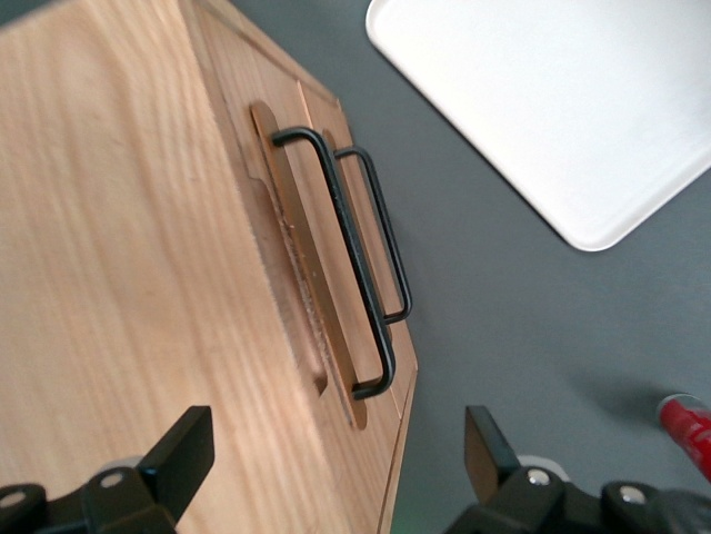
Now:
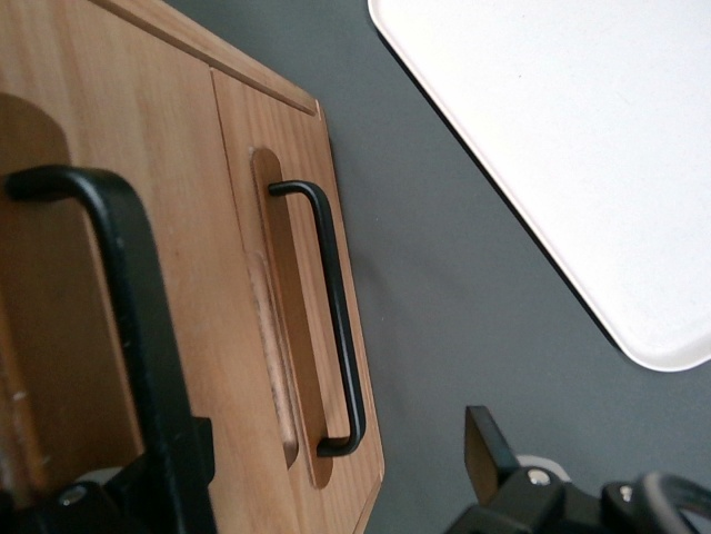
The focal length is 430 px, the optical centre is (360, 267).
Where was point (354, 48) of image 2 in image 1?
[359, 60]
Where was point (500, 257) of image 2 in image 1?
[480, 192]
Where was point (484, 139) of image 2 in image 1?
[458, 112]
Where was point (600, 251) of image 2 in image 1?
[545, 178]
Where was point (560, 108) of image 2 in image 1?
[506, 85]
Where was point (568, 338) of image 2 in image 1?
[533, 241]
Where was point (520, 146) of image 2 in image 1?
[483, 114]
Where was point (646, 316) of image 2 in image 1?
[581, 217]
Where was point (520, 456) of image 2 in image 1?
[513, 332]
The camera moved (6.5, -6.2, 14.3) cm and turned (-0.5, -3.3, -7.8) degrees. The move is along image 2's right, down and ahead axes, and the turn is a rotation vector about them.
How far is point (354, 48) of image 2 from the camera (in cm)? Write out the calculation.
Match in image 1: (359, 60)
Lens distortion: small
Corrected for the turn = (359, 60) rotated by (0.5, 3.3, 7.8) degrees = (412, 58)
Parallax in x = 412 - 354 = 58 px
Pixels from centre = 412 - 360 = 52 px
Depth = (focal length × move right - pixels from centre × move ahead) / parallax = (430 × 6.5 - 52 × 14.3) / 58 = (2795 - 743.6) / 58 = 2051.4 / 58 = 35.4 cm
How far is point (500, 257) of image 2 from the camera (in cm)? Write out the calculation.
Match in image 1: (480, 192)
Lens distortion: small
Corrected for the turn = (480, 192) rotated by (0.5, 3.3, 7.8) degrees = (517, 206)
Parallax in y = 206 - 257 = -51 px
Pixels from centre = 206 - 267 = -61 px
Depth = (focal length × move down - pixels from centre × move ahead) / parallax = (430 × (-6.2) - (-61) × 14.3) / (-51) = (-2666 - (-872.3)) / (-51) = -1793.7 / (-51) = 35.2 cm
